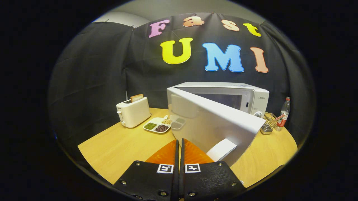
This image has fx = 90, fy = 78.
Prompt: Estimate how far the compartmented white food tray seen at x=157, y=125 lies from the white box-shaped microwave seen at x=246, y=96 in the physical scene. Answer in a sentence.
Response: Measured in 3D, the distance from the white box-shaped microwave seen at x=246, y=96 to the compartmented white food tray seen at x=157, y=125 is 45.5 cm.

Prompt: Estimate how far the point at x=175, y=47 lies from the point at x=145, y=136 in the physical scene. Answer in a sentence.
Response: Measured in 3D, the distance from the point at x=145, y=136 to the point at x=175, y=47 is 81.4 cm.

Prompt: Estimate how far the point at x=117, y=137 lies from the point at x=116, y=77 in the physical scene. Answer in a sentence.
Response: Measured in 3D, the distance from the point at x=116, y=77 to the point at x=117, y=137 is 68.4 cm.

